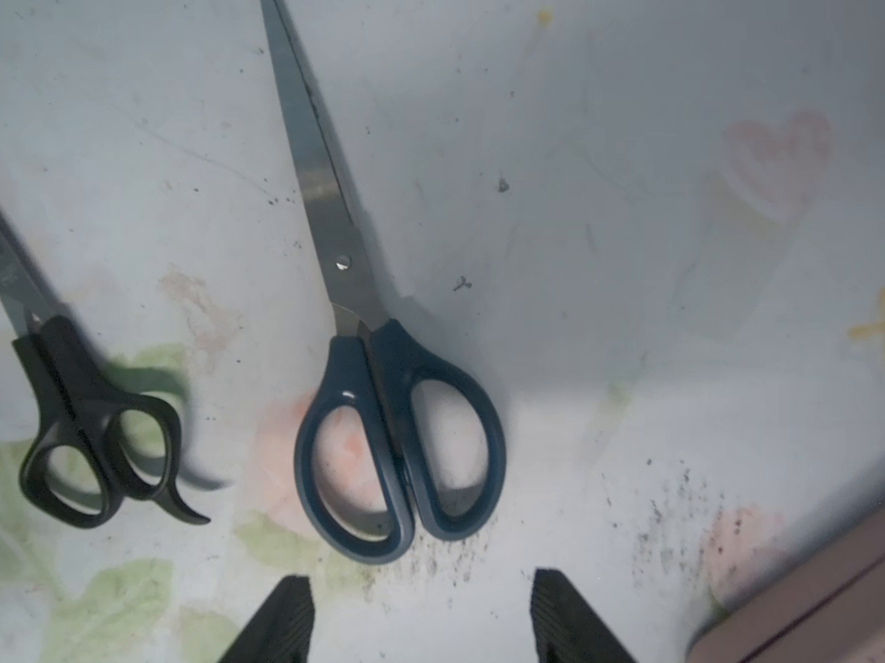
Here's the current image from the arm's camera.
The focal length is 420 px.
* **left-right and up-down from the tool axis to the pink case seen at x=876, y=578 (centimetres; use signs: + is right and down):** [15.8, 4.1]
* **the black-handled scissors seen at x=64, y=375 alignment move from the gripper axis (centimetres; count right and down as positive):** [-10.9, -2.1]
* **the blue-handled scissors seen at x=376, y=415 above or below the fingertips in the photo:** above
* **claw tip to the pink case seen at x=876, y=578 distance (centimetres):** 16.6
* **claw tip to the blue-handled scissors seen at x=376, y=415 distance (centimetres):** 5.1
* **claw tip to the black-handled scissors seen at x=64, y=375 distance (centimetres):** 12.3
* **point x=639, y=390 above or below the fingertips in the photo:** above
